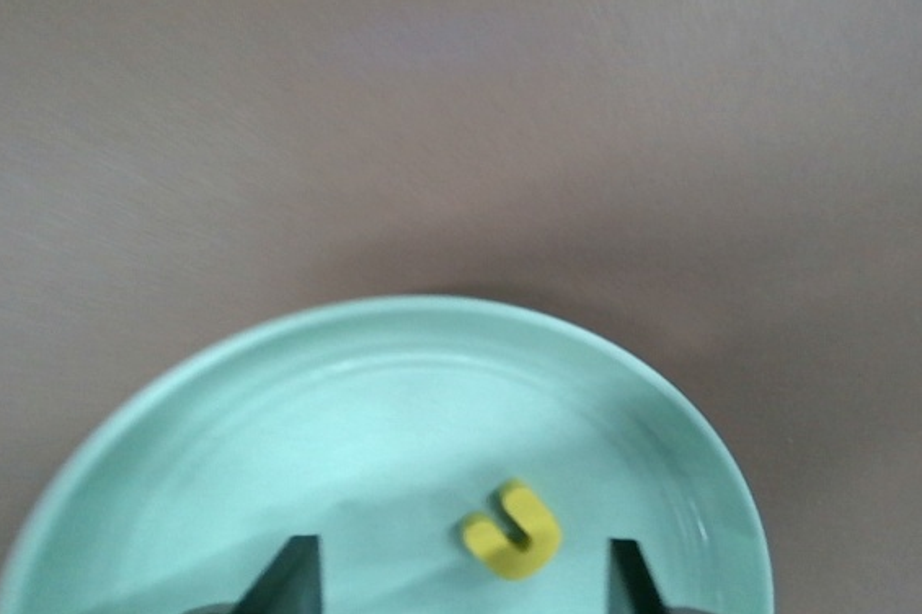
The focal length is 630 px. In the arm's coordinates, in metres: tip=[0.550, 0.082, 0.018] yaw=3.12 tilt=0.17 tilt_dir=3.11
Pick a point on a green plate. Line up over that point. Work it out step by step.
Green plate: at (359, 423)
Where the gripper would land: (462, 541)
Offset right in the image ≈ -0.027 m
Offset up in the image ≈ 0.034 m
Image right, in the arm's axes = (cos(yaw), sin(yaw)) = (cos(3.12), sin(3.12)) = (-1.000, 0.022)
Image up, in the arm's axes = (-sin(yaw), cos(yaw)) = (-0.022, -1.000)
Move = offset right × image right + offset up × image up = -0.027 × (-1.000, 0.022) + 0.034 × (-0.022, -1.000) = (0.026, -0.035) m
New position = tip + move = (0.550, 0.082) + (0.026, -0.035) = (0.576, 0.047) m
Length of the move = √(0.026² + (-0.035)²) = 0.044 m
Lined up already (within 0.02 m)? 0.044 ≥ 0.02, so no
